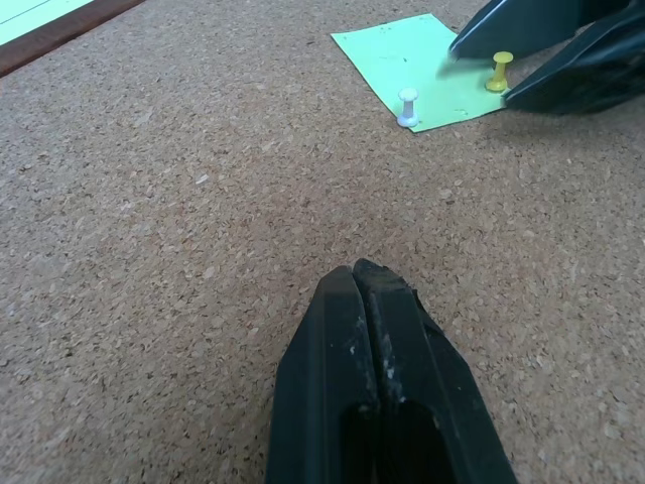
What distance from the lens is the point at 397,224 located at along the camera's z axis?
0.118 meters

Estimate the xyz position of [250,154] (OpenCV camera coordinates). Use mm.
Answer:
(-25, -32, 136)

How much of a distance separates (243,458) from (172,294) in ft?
0.147

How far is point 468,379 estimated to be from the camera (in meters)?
0.064

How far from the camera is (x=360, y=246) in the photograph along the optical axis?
0.373 ft

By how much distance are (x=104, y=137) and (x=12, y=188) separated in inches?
1.31

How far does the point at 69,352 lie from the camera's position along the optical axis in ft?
0.312

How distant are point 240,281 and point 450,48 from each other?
0.126 metres

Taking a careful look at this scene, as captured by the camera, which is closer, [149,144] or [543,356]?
[543,356]

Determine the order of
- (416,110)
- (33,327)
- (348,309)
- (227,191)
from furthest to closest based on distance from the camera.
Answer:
1. (416,110)
2. (227,191)
3. (33,327)
4. (348,309)

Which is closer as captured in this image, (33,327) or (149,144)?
(33,327)

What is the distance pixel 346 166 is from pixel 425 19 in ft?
0.375

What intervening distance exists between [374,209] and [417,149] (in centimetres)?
3.2

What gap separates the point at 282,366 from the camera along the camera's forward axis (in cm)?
6.9

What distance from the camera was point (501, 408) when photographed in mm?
88

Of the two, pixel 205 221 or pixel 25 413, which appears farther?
pixel 205 221

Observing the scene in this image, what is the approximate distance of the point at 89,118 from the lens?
14.7cm

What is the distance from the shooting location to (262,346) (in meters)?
0.096

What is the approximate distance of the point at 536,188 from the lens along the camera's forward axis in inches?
5.01

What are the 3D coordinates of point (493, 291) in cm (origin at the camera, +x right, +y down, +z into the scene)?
(4.5, 1.2, 10.5)

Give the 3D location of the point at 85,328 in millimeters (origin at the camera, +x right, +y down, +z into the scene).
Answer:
(-60, 21, 99)

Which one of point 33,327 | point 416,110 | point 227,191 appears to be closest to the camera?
point 33,327

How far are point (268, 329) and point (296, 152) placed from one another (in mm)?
65
